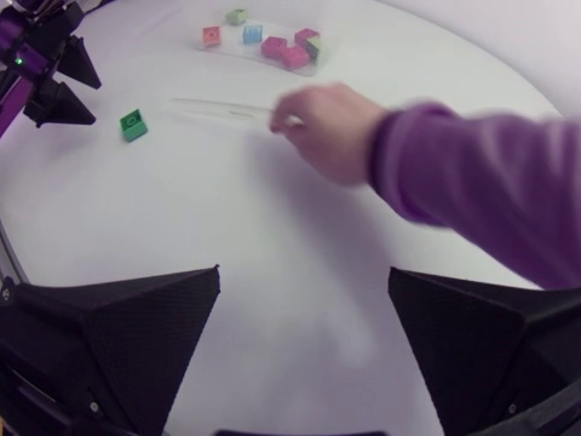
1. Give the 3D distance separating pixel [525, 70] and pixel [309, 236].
They're about 70.5 cm apart.
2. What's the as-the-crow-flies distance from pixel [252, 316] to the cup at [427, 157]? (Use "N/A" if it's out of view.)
N/A
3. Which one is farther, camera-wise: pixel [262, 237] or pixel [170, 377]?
That would be pixel [262, 237].
